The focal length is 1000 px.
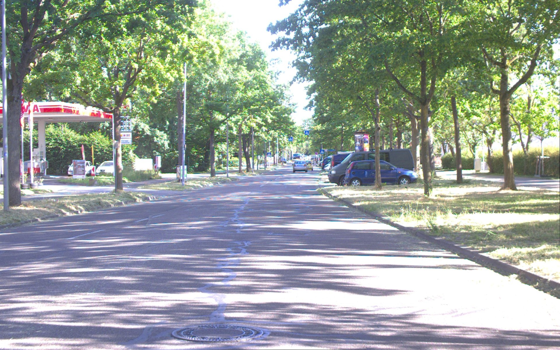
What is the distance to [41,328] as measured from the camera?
8.97 meters

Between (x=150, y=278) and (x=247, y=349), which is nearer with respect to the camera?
(x=247, y=349)

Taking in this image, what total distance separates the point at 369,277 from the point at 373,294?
1676mm

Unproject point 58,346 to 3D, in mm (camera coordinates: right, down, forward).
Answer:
(-1757, 1397, 8002)

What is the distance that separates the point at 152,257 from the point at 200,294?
4387 mm

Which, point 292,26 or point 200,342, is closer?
point 200,342

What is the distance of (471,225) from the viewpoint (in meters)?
21.2

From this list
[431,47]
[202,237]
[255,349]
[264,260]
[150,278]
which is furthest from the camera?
[431,47]

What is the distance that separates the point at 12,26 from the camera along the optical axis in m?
35.3

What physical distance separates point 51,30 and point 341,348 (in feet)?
87.4

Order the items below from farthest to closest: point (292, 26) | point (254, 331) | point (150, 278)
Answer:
point (292, 26)
point (150, 278)
point (254, 331)

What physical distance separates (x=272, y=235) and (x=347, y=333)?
10.8 meters

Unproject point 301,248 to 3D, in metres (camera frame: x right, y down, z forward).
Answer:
(0.40, 1.29, 16.77)

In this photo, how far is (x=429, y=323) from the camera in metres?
9.38

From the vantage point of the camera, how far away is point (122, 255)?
15.9m

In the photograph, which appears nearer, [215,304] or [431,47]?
[215,304]

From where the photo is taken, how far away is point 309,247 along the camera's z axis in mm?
17115

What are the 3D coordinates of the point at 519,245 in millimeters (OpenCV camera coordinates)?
(4010, 1224, 16639)

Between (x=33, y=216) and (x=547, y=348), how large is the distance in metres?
22.6

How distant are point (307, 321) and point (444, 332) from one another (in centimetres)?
127

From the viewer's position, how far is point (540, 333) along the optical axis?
894 centimetres

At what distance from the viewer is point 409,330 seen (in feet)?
29.6

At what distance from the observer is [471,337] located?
872 cm
